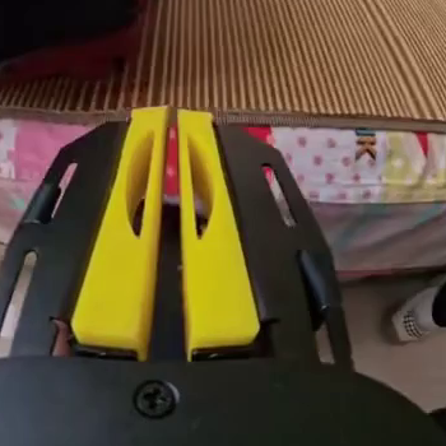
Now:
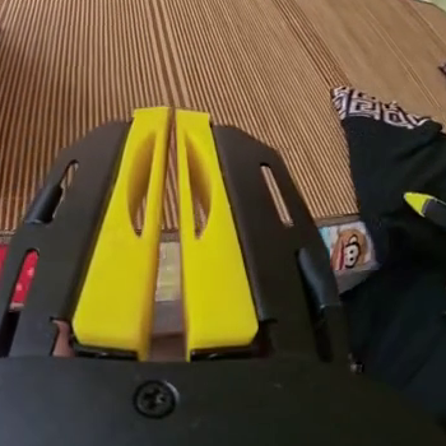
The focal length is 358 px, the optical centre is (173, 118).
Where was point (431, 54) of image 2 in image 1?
out of view
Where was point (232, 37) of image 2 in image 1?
out of view
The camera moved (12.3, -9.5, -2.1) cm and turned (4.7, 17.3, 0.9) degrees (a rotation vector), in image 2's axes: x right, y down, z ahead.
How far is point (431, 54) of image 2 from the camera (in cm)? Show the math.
Match in image 1: out of view, so can't triangulate
Estimated depth ≈ 93.1 cm
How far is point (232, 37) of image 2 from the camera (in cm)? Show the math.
Match in image 1: out of view, so can't triangulate
Estimated depth ≈ 68.5 cm
